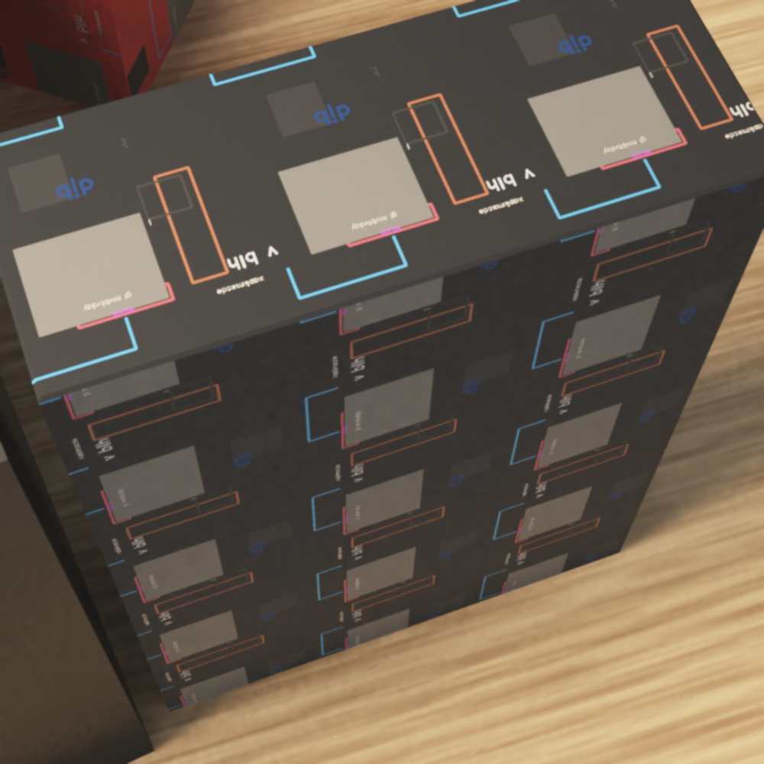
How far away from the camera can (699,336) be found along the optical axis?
359 millimetres

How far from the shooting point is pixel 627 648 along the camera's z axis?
48.0 centimetres

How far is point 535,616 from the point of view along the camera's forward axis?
484 millimetres

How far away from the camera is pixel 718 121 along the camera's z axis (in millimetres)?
304

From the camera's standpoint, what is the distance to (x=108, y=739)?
0.432 m

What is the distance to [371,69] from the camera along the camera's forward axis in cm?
30.9

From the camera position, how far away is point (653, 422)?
398mm

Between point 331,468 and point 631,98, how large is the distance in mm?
108

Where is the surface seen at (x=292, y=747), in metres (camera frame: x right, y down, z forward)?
(-0.028, 0.113, 0.464)

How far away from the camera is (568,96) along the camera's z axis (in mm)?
307

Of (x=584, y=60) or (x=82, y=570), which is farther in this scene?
(x=82, y=570)

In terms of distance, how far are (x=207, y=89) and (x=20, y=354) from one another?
242 millimetres

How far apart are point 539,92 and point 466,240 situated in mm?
39

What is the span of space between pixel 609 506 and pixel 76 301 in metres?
0.213

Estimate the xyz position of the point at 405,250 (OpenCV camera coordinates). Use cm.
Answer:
(0.4, -2.5, 28.9)

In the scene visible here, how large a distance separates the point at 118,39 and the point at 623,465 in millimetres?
243

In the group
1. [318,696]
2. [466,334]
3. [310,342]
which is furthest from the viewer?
[318,696]

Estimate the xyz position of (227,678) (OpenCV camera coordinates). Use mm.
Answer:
(-47, 90, 459)

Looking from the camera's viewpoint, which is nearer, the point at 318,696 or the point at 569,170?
the point at 569,170

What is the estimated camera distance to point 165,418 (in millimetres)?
297

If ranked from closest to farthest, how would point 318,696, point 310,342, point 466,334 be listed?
point 310,342
point 466,334
point 318,696

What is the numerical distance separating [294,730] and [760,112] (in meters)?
0.295

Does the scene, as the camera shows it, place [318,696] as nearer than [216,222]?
No
